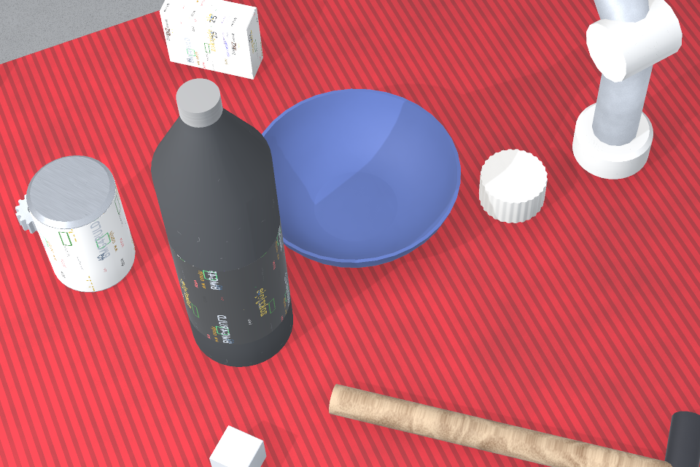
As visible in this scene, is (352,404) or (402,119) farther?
(402,119)

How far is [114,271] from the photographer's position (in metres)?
1.199

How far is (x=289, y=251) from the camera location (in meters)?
1.232

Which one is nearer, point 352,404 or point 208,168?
point 208,168

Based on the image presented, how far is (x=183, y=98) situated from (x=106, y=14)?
165.9 centimetres

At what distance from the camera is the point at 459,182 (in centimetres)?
119.8

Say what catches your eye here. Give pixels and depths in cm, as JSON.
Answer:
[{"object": "bottle", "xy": [224, 229], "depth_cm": 99.4}, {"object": "cap", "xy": [512, 186], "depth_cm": 122.4}]

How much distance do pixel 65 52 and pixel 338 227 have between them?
0.347 meters

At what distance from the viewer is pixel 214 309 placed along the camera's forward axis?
109.2 cm

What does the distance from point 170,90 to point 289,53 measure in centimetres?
12.2

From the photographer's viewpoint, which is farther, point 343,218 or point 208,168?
point 343,218

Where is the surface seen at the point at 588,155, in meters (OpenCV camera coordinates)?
(0.215, -0.070, 1.247)

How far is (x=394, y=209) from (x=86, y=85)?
13.19 inches

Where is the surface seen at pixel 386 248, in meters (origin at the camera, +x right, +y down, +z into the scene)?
(0.033, 0.013, 1.219)

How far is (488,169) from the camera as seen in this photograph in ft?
4.052

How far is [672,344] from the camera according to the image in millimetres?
1169

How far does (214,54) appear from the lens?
4.350 ft

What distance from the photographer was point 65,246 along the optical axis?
3.769ft
